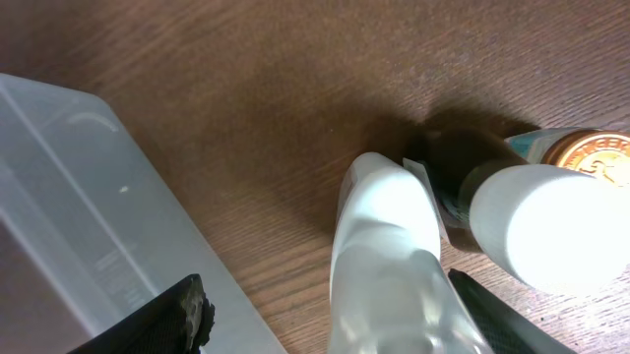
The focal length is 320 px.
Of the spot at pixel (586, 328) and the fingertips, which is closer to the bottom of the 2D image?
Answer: The spot at pixel (586, 328) is closer to the bottom edge than the fingertips.
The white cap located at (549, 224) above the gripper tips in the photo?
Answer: Yes.
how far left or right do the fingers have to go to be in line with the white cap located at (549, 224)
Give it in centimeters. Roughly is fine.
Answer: For the white cap located at (549, 224): 5cm to the right.
